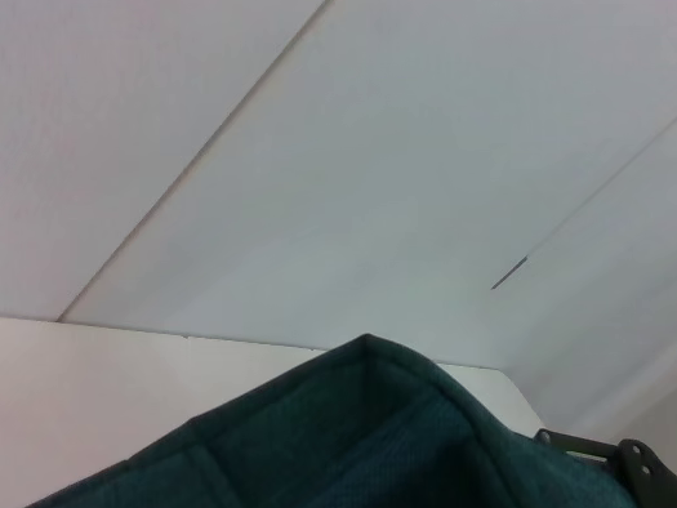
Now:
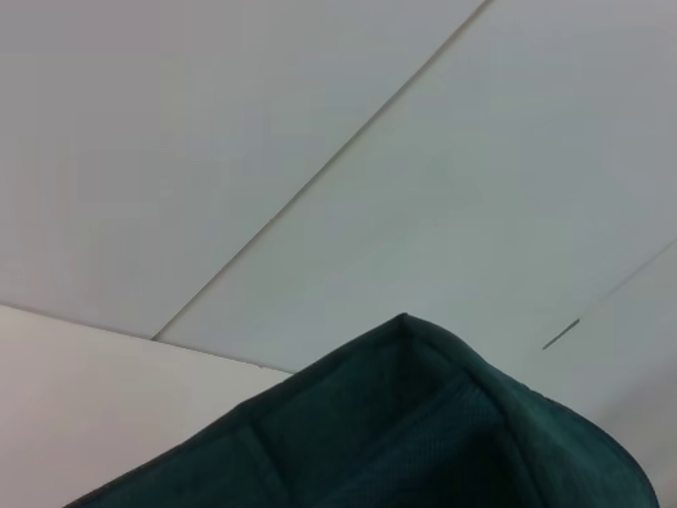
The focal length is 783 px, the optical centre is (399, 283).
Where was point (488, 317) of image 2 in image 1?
[429, 265]
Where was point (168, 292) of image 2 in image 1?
[65, 271]
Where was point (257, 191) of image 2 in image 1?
[149, 158]
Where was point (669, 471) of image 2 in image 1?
[630, 389]
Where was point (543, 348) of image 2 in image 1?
[491, 289]
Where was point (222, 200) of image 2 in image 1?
[110, 171]
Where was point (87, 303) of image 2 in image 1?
out of view
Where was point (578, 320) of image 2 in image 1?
[525, 259]
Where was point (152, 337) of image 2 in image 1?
[57, 318]
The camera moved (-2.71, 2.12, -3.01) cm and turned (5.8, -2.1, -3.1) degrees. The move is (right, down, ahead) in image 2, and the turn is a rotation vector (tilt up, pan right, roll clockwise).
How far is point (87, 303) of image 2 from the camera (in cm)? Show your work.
Match in image 1: out of view, so can't triangulate
Depth by eye: about 41.7 cm
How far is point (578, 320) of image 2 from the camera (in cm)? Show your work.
Match in image 1: (525, 259)
Lens distortion: small
Without the rotation = (525, 259) rotated by (-5.8, 2.1, 3.1) degrees = (554, 346)
Disparity in y = 346 - 320 = 26 px
Pixels from centre = 346 - 283 = 63 px
Depth = (focal length * move down - pixels from centre * move ahead) / disparity = (783 * 2.12 - 63 * (-3.01)) / 26 = (1659.96 - (-189.63)) / 26 = 1849.59 / 26 = 71.1 cm
